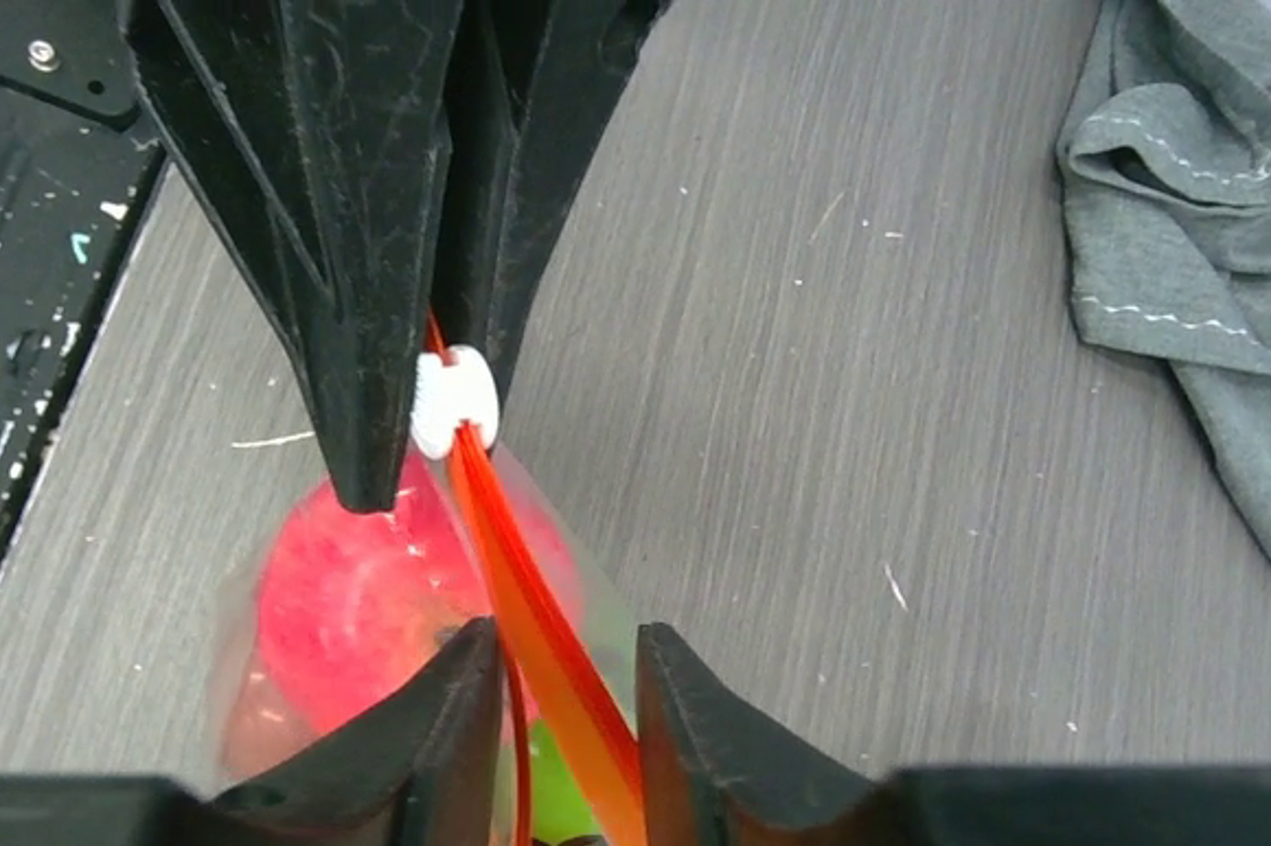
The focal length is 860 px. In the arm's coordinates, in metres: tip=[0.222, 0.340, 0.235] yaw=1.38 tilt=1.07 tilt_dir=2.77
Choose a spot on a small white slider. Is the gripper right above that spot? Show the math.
Small white slider: at (456, 393)
Spot straight below the gripper: (408, 666)
Offset right in the picture ~ -0.024 m (as if seen from straight overhead; perspective puts the point's pixel right of the landing spot)
Offset up in the picture ~ 0.034 m
Picture right, in the arm's axes = (cos(yaw), sin(yaw)) = (cos(1.38), sin(1.38)) = (0.190, 0.982)
Picture up, in the arm's axes = (-sin(yaw), cos(yaw)) = (-0.982, 0.190)
Move = offset right * picture right + offset up * picture up = -0.024 * (0.190, 0.982) + 0.034 * (-0.982, 0.190) = (-0.038, -0.017) m
New position = tip + move = (0.222, 0.340) + (-0.038, -0.017) = (0.184, 0.323) m
Distance to move = sqrt((-0.038)**2 + (-0.017)**2) = 0.042 m
Lined up (within 0.02 m)? 0.042 >= 0.02, so no
